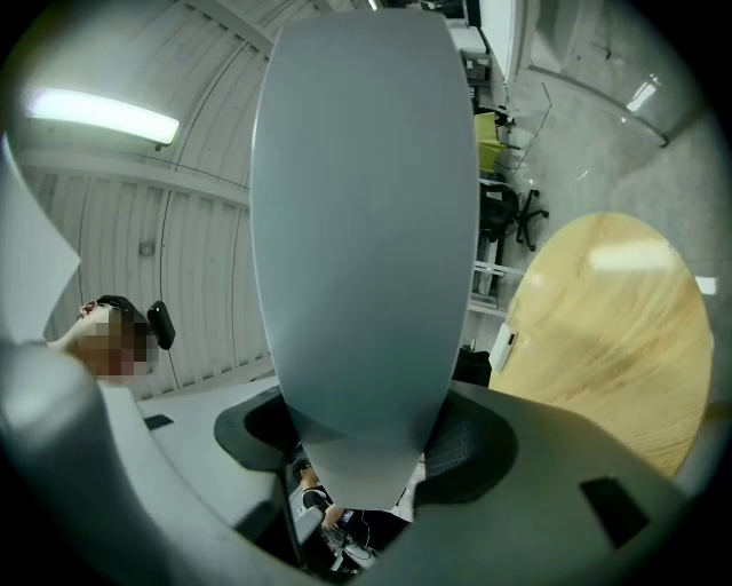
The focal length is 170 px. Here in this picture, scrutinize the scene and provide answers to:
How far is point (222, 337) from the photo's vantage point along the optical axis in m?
1.548

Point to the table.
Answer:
[607,333]

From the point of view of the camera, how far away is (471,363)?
3.453 ft

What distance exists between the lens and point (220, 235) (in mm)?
1348

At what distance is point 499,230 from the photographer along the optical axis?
1404mm

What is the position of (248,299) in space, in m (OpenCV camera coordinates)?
(-1.366, 0.089, 1.792)

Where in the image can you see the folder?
(366, 229)

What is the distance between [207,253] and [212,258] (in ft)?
0.211

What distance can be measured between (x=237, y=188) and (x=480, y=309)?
280.9 centimetres

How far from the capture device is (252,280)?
1794mm

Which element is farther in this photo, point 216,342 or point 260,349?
point 260,349

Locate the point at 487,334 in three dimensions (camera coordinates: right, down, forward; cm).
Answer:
(184.8, 65.4, 226.6)

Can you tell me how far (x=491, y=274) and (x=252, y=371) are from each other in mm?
3587

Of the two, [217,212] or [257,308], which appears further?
[257,308]

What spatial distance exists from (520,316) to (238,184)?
2.197 metres

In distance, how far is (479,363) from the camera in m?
1.043

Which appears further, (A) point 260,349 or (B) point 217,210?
(A) point 260,349

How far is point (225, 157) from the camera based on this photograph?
1.119m

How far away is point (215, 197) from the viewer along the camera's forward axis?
111.7 cm
